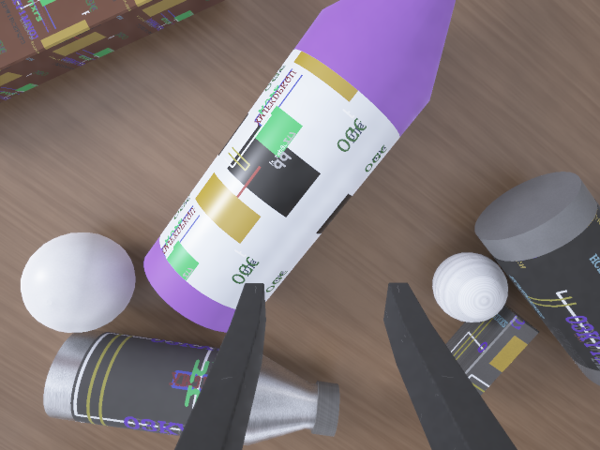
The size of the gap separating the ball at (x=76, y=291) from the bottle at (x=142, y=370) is 0.7 cm.
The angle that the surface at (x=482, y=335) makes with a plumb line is 0 degrees.
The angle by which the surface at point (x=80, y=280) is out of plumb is 54 degrees.
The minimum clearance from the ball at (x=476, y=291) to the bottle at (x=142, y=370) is 7.9 cm.
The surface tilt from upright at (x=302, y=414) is 64 degrees.
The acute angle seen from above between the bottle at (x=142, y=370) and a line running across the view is 9 degrees.
